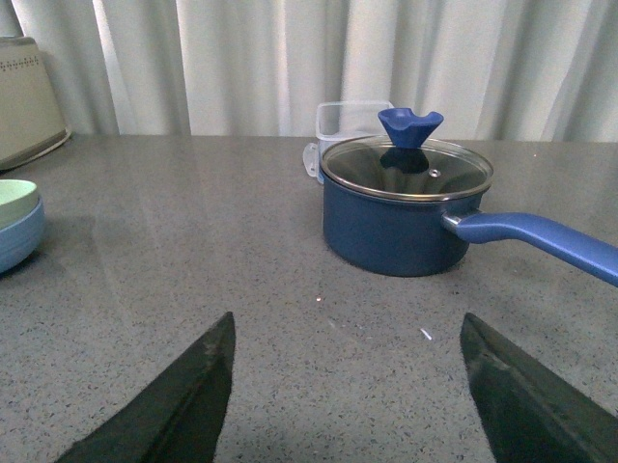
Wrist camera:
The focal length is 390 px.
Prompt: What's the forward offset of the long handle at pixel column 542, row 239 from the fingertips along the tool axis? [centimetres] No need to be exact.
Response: 15 centimetres

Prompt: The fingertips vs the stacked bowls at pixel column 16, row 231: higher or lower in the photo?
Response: Lower

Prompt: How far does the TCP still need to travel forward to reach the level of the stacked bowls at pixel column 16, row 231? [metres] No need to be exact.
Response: 0.23 metres

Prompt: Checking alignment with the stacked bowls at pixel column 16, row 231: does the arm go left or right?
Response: Left

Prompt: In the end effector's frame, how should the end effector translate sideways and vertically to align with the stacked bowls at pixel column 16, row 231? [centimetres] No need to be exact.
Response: Left: 28 centimetres, down: 10 centimetres

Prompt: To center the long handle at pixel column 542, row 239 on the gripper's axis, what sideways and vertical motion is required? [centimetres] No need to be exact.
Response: Right: 15 centimetres, down: 6 centimetres

